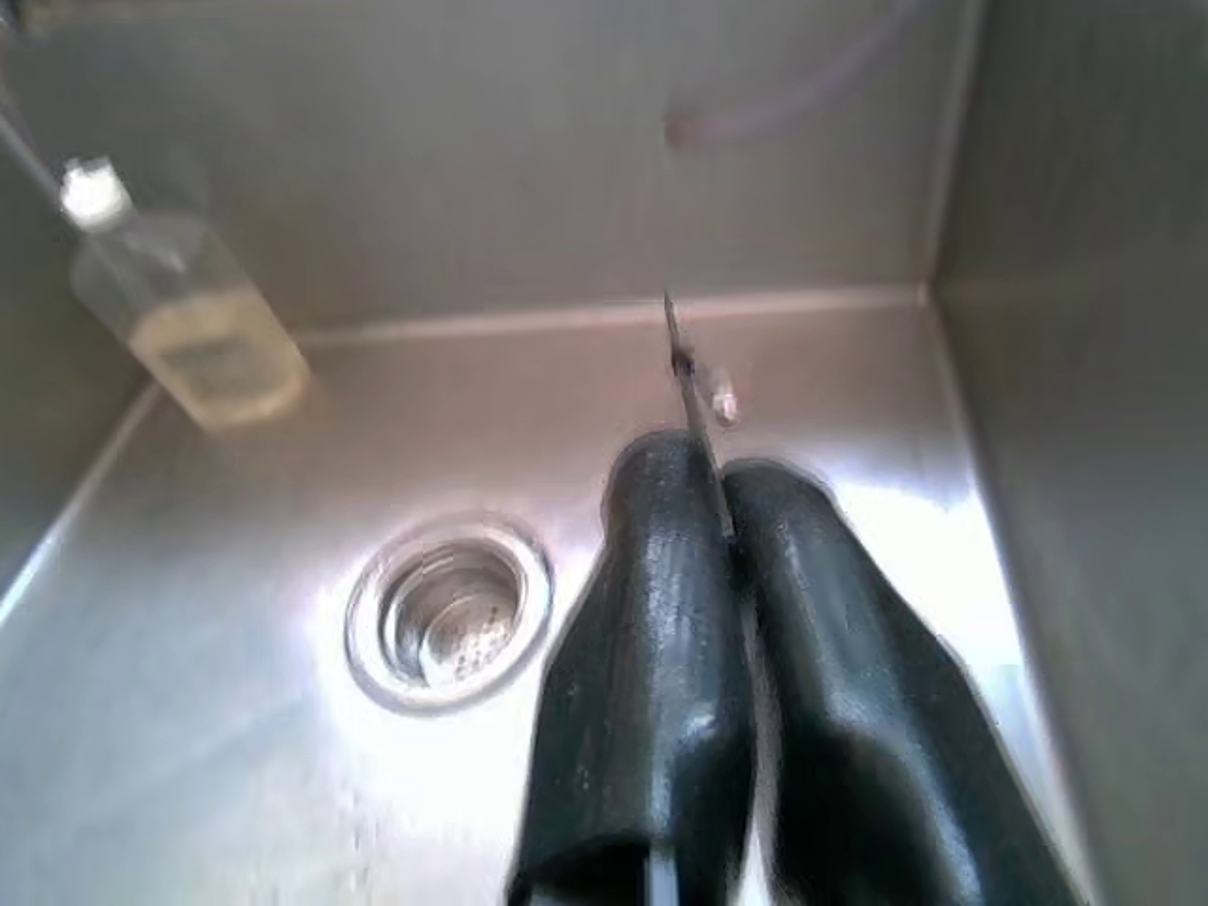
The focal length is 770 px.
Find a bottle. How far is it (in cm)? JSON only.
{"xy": [185, 312], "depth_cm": 42.0}
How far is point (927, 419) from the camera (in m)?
0.389
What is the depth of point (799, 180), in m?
0.388
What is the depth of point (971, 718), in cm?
6.1
